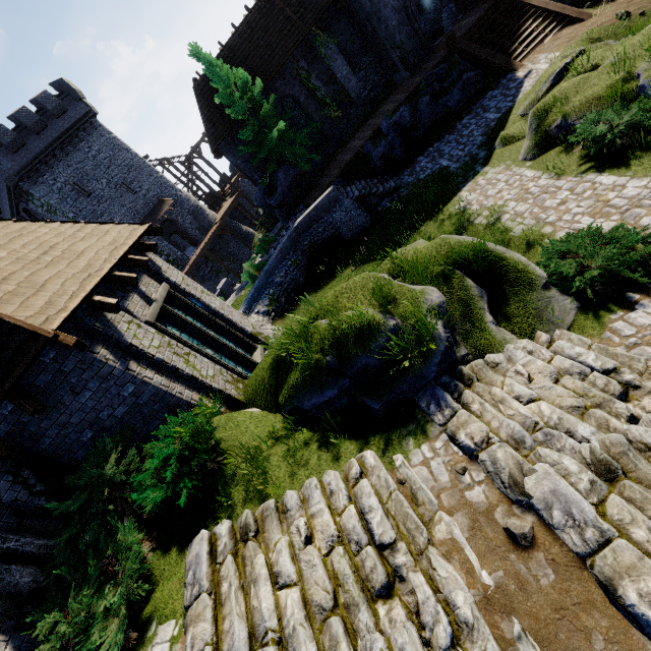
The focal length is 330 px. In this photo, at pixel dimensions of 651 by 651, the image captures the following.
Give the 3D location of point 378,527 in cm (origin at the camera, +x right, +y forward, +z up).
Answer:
(75, 455, -282)

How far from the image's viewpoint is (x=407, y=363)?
5.85m

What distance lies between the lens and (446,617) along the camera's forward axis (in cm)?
362

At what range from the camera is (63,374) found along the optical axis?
20.6ft

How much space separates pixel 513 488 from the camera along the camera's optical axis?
167 inches

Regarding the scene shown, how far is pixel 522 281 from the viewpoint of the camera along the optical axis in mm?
7113

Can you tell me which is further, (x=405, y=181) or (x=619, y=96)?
(x=405, y=181)

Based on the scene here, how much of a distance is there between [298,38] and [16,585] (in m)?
27.1

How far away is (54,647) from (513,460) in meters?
6.65

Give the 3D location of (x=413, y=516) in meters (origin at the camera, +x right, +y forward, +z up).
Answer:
(1.24, 4.57, -2.68)

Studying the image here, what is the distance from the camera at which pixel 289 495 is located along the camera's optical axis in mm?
5352

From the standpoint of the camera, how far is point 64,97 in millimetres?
29250

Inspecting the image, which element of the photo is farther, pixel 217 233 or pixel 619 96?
pixel 217 233

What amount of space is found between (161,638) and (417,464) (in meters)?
4.22

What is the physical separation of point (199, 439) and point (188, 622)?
239cm

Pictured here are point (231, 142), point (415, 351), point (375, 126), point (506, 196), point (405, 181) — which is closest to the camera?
point (415, 351)

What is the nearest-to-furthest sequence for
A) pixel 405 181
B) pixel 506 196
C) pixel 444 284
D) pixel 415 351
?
pixel 415 351, pixel 444 284, pixel 506 196, pixel 405 181

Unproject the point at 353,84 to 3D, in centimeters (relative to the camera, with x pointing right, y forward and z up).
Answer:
(193, 2248, 1662)

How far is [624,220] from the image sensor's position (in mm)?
6898

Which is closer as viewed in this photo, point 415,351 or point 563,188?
point 415,351

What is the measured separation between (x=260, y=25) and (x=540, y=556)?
93.0 feet

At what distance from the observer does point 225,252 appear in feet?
124

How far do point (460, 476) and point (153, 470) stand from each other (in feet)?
16.8
